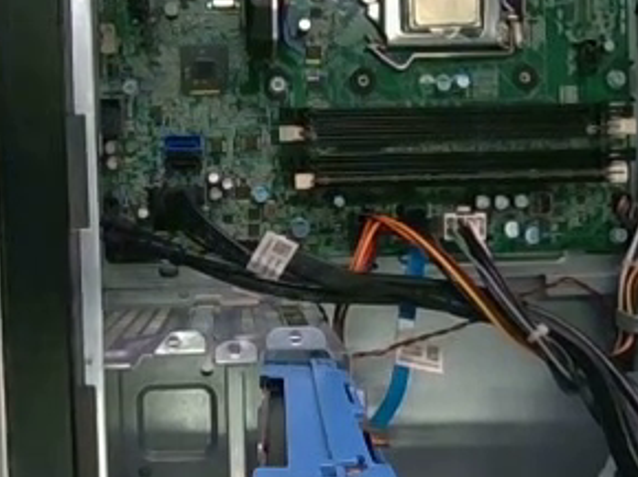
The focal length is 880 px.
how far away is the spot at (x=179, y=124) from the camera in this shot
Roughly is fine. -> 16 inches
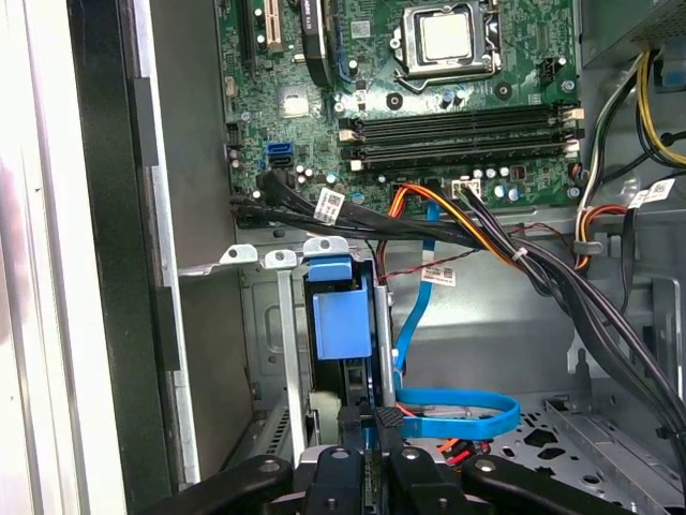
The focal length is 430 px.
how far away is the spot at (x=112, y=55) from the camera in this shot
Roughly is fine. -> 6 inches
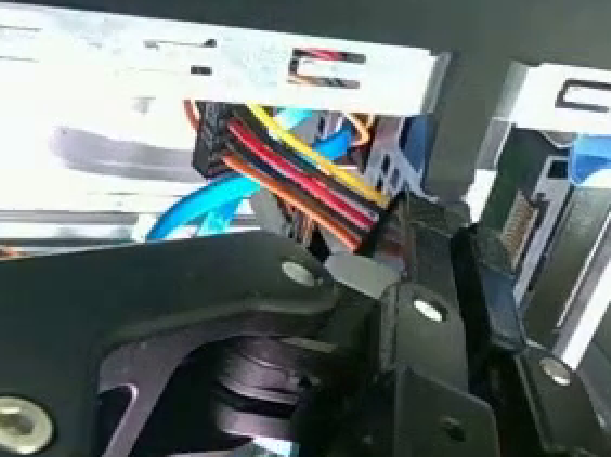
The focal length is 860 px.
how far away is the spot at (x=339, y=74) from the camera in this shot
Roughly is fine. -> 5 inches
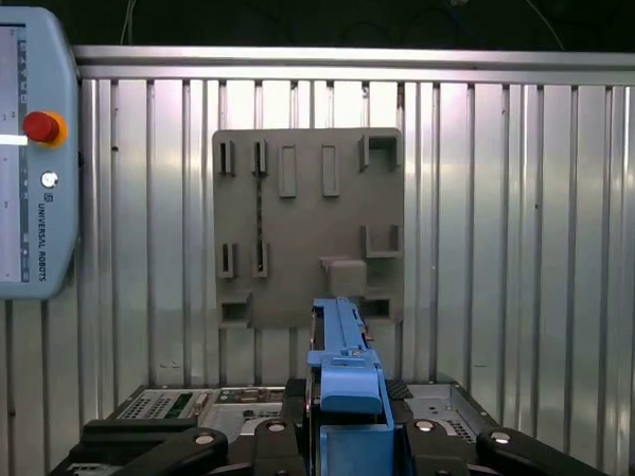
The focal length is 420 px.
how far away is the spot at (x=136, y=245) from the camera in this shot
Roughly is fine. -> 18 inches
